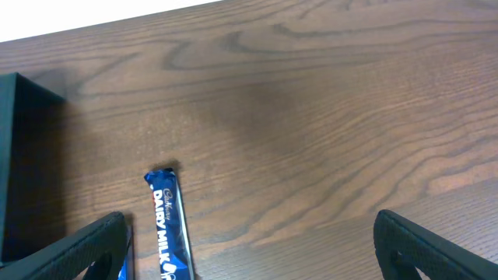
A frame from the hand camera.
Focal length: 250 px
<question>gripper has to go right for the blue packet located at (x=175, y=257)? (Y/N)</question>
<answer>N</answer>
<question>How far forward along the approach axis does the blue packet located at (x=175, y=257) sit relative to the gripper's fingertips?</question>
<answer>The blue packet located at (x=175, y=257): 11.1 centimetres.</answer>
